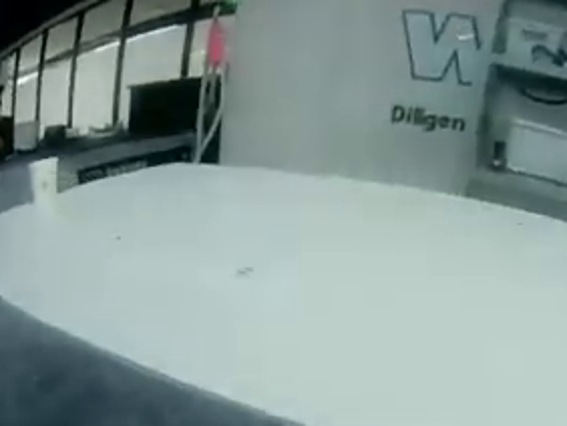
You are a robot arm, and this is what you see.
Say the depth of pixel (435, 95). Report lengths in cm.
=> 238.3 centimetres.
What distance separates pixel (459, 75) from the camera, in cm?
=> 229.6 centimetres.
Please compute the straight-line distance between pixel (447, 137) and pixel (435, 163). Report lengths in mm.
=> 178 millimetres.
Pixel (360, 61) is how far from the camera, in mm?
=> 2536 millimetres.
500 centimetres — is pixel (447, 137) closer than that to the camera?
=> Yep.
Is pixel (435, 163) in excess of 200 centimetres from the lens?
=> Yep.
